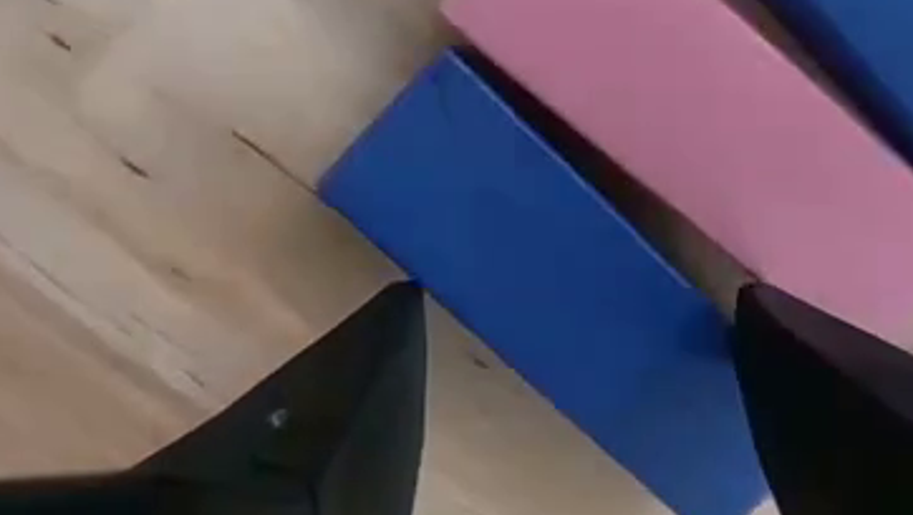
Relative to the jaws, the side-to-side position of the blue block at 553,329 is 0.8 centimeters to the left.
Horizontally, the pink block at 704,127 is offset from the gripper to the right.
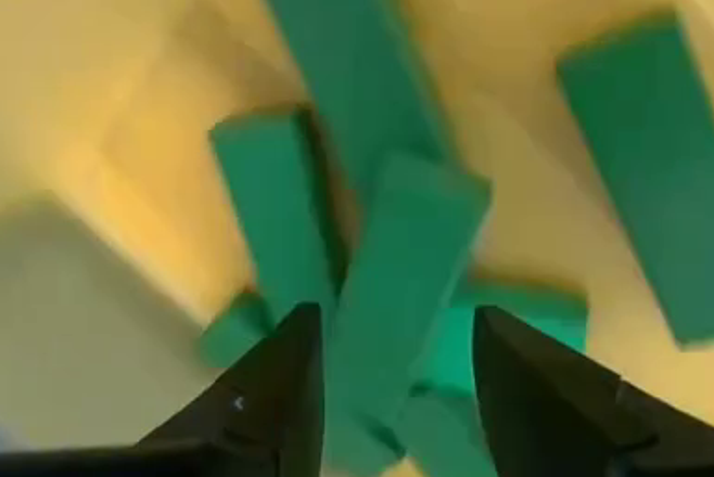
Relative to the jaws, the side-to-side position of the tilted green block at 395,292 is 0.2 centimeters to the left.
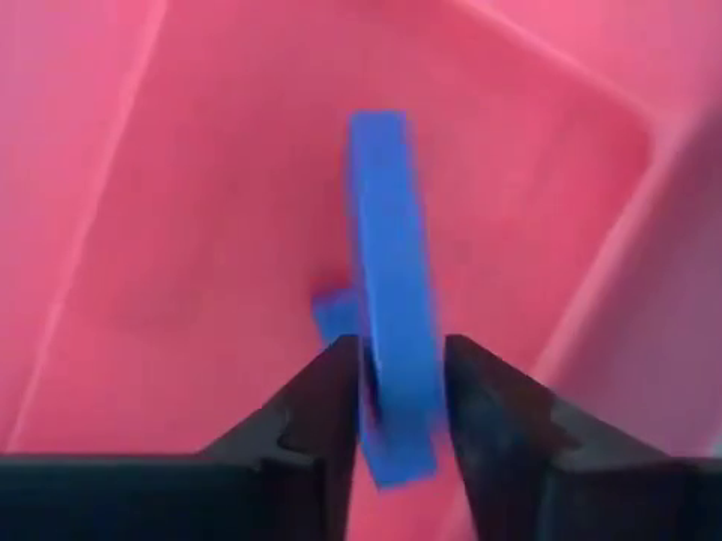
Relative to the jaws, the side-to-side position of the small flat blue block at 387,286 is 0.5 centimeters to the left.
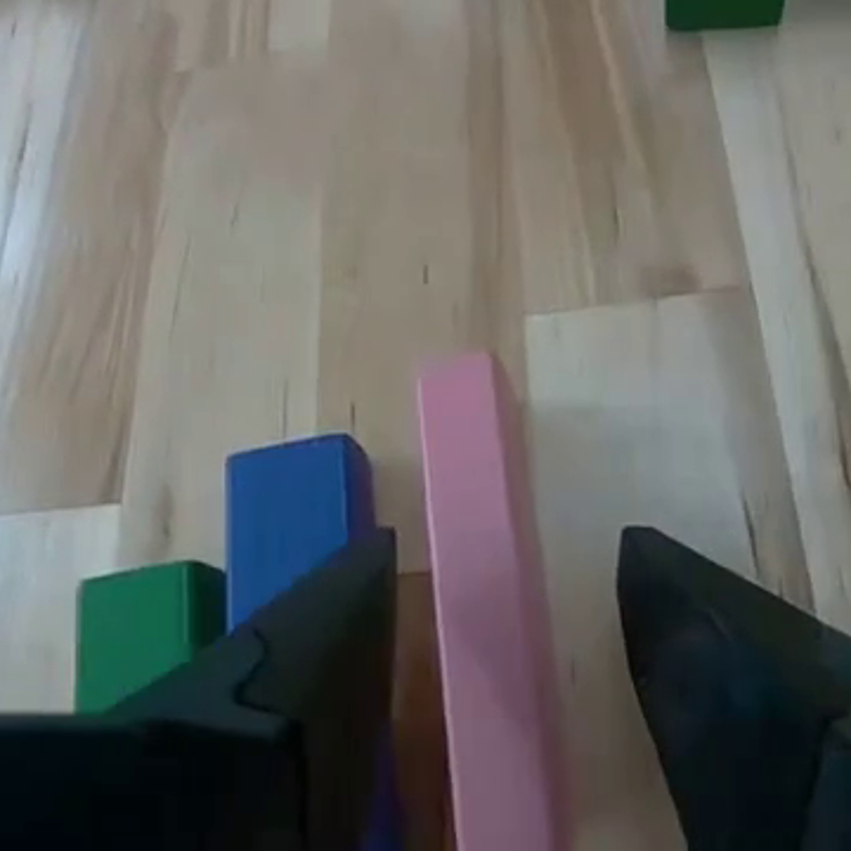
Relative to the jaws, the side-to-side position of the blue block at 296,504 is 3.7 centimeters to the left.
